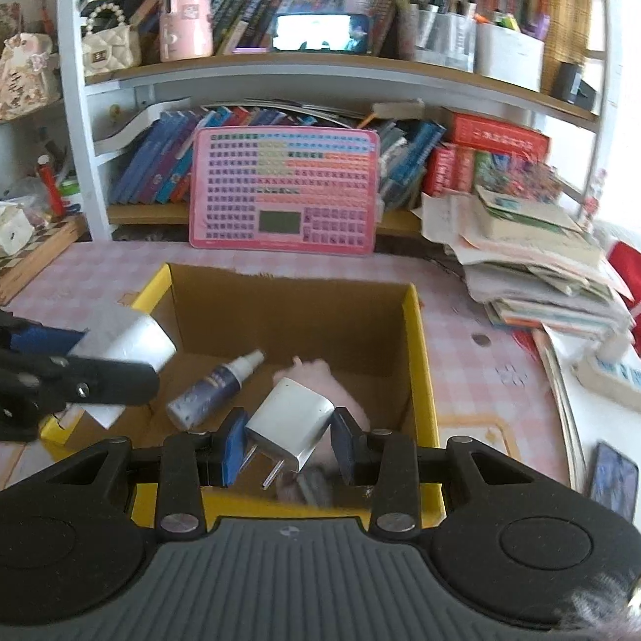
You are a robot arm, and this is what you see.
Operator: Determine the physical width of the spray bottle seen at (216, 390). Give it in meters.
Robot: 0.033 m
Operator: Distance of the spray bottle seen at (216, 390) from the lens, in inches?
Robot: 13.3 in
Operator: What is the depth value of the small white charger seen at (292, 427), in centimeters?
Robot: 13.2 cm
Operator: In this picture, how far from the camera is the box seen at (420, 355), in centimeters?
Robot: 24.9 cm
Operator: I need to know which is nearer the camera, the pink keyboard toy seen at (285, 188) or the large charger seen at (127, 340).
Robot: the large charger
